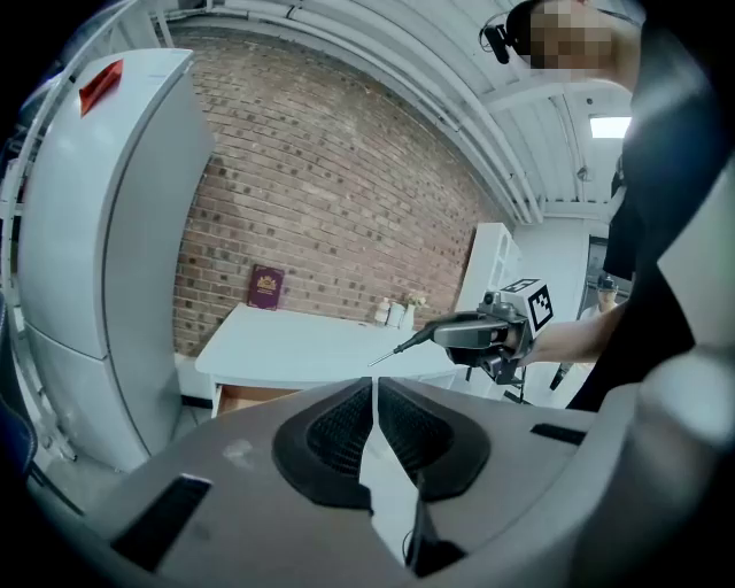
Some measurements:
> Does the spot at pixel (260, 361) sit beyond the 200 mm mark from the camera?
yes
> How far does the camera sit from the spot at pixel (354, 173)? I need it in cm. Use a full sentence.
The camera is separated from the spot at pixel (354, 173) by 93.5 cm.
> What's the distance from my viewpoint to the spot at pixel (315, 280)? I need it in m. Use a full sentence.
The estimated depth of the spot at pixel (315, 280) from the camera is 0.979 m.
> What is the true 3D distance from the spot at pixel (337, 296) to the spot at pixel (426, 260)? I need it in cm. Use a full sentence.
Measured point to point, the spot at pixel (337, 296) and the spot at pixel (426, 260) are 79.2 cm apart.
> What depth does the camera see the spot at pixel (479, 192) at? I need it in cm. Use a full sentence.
The z-distance from the camera to the spot at pixel (479, 192) is 159.9 cm.
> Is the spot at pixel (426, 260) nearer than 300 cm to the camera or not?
yes
